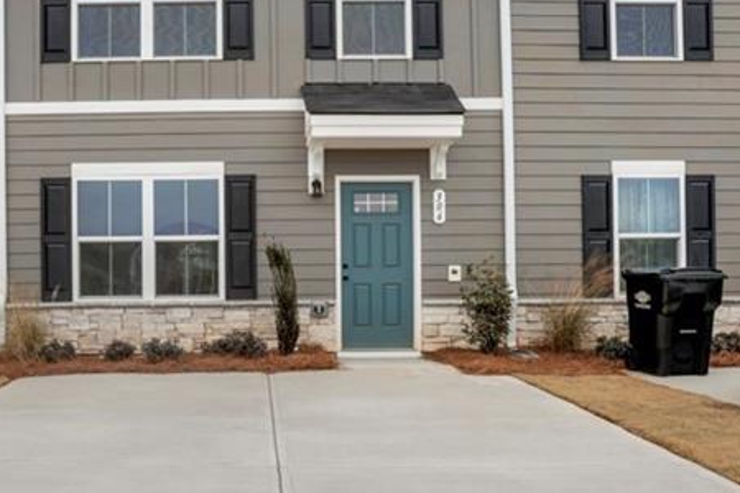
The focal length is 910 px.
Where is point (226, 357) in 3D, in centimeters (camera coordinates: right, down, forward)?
(-179, 137, 1106)

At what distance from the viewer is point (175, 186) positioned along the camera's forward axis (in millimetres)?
11930

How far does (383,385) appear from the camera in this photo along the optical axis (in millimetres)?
9177

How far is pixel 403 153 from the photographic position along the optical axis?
12.2 m

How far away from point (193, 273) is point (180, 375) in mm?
2227

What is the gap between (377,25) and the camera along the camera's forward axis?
12.5m

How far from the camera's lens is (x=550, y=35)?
12.7 metres

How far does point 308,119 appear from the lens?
37.5ft

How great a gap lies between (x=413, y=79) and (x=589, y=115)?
2396mm

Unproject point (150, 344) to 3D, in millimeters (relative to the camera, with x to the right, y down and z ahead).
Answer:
(-2812, 1249, 11331)

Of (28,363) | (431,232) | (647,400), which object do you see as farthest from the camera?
(431,232)

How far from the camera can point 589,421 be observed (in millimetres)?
7225

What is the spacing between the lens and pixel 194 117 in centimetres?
1197

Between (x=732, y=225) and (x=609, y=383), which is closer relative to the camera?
(x=609, y=383)

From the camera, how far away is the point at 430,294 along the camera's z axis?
12221 millimetres

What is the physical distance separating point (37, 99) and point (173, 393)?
17.4 feet

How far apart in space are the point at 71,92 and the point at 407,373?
5811 millimetres

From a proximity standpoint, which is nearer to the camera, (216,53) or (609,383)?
(609,383)

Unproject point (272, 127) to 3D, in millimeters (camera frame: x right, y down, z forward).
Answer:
(-1318, -1565, 12076)

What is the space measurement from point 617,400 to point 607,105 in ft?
18.6

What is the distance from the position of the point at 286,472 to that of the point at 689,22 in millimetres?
10004

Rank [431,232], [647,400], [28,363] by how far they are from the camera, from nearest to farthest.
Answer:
[647,400] → [28,363] → [431,232]
